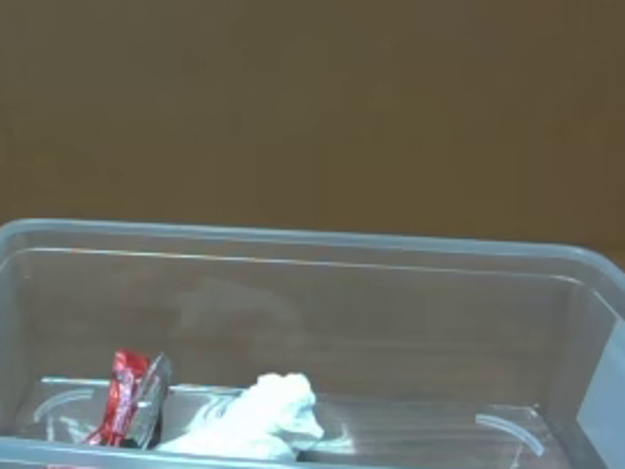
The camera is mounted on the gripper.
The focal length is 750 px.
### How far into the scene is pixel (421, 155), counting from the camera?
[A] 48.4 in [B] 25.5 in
B

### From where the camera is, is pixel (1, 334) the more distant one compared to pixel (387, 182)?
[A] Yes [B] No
B

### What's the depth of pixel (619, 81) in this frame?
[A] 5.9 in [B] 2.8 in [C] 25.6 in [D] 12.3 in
C

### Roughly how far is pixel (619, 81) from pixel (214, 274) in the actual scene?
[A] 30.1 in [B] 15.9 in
B

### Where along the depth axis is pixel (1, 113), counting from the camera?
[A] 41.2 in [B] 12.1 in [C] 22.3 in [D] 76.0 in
C

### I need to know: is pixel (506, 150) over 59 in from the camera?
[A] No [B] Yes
A

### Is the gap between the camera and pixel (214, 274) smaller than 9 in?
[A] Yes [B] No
B

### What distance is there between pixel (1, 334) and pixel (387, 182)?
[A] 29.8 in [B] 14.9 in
B

